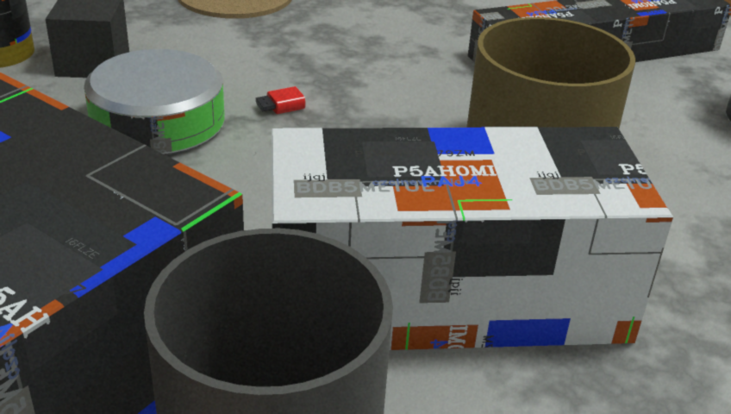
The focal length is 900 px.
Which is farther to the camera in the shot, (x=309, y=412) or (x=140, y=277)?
(x=140, y=277)

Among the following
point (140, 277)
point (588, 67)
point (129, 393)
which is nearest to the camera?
point (140, 277)

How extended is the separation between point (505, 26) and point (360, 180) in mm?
202

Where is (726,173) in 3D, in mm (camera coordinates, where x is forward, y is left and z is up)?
(569, -227, 21)

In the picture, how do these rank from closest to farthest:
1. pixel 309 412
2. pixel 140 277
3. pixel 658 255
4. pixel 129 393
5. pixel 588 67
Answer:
pixel 309 412, pixel 140 277, pixel 129 393, pixel 658 255, pixel 588 67

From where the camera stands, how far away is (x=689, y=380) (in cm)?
42.0

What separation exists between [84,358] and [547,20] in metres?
0.366

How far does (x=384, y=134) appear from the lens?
43.8 cm

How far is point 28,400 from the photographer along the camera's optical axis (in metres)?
0.302

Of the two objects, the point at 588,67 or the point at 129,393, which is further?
the point at 588,67

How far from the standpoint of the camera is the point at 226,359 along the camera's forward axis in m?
0.345

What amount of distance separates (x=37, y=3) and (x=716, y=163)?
530 mm

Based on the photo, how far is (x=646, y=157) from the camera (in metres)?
0.580

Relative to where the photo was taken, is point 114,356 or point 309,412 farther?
point 114,356

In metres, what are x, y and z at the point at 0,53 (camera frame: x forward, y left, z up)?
(0.631, 0.255, 0.108)

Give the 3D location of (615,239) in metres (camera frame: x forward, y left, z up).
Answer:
(0.398, -0.110, -0.014)

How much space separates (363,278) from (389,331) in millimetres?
31

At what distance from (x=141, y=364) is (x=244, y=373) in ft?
0.130

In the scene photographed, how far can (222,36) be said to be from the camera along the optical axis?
0.695m

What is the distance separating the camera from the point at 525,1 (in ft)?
2.561

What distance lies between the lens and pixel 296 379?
35.9 cm

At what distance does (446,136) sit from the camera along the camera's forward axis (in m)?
0.439

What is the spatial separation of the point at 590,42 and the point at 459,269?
8.93 inches
